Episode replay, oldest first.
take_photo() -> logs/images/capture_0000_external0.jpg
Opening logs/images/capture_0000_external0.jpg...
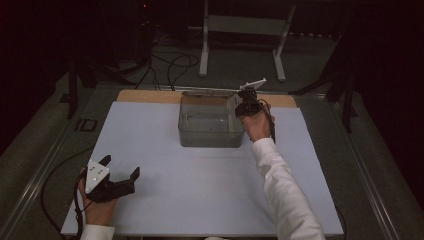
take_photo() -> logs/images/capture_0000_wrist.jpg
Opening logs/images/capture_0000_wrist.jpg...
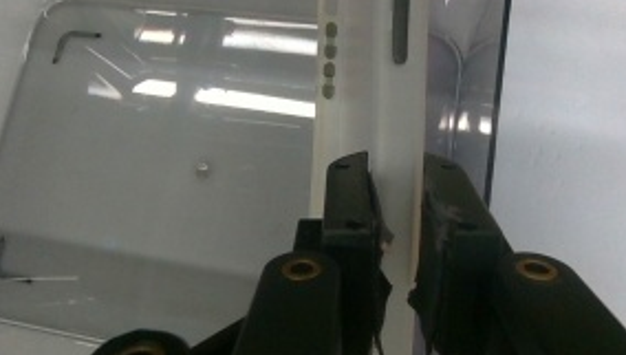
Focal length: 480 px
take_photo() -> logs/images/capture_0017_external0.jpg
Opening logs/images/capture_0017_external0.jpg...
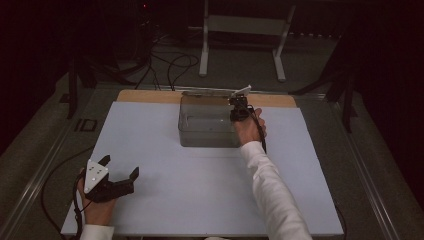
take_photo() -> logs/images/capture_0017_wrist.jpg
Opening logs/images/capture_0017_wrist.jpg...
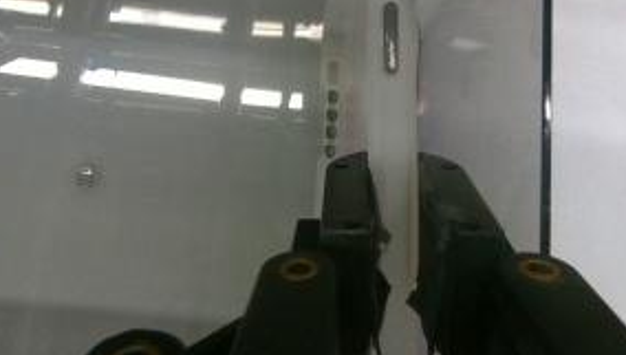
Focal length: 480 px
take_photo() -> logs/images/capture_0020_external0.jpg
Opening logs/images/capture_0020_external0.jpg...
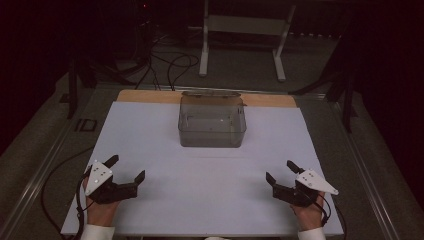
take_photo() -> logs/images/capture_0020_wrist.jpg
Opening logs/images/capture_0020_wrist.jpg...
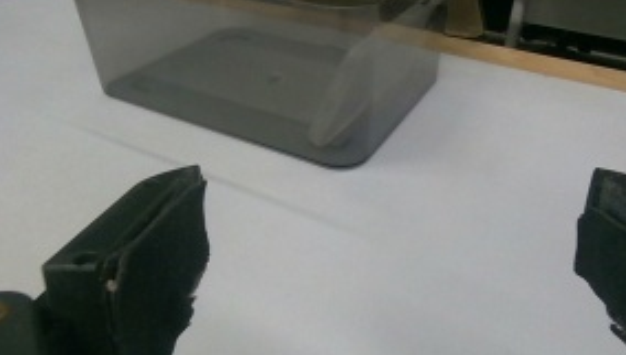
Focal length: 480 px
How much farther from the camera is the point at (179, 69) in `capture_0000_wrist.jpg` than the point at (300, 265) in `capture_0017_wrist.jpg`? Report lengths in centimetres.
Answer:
16.8 cm.
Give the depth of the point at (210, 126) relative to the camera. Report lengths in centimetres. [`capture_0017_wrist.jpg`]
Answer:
Approximately 17.5 cm.
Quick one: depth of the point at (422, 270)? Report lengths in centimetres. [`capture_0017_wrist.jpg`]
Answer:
Approximately 8.4 cm.
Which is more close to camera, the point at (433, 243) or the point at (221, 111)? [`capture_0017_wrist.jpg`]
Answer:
The point at (433, 243).
